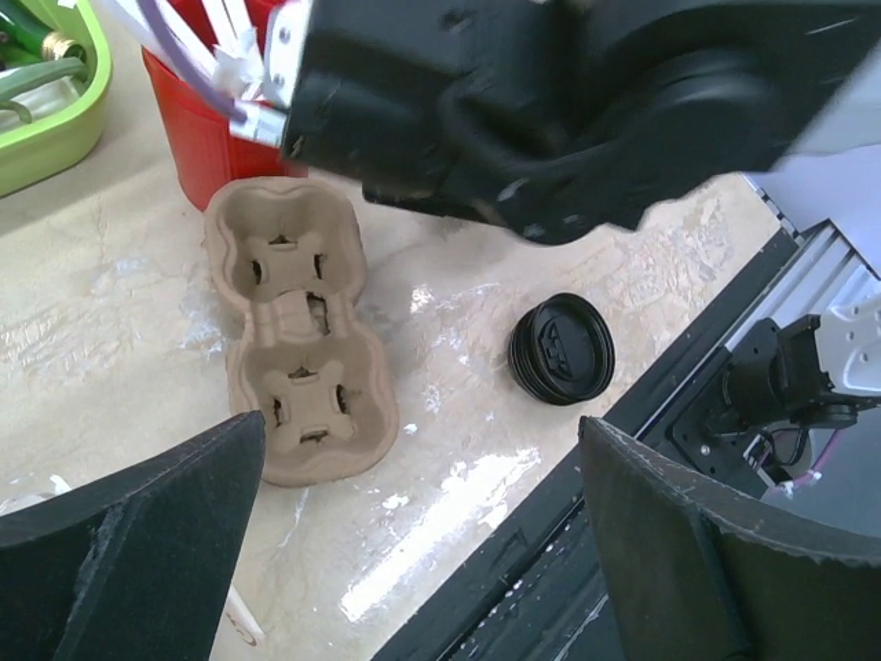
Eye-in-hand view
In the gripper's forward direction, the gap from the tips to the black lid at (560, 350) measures 21.6 centimetres.
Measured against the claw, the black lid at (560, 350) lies right.
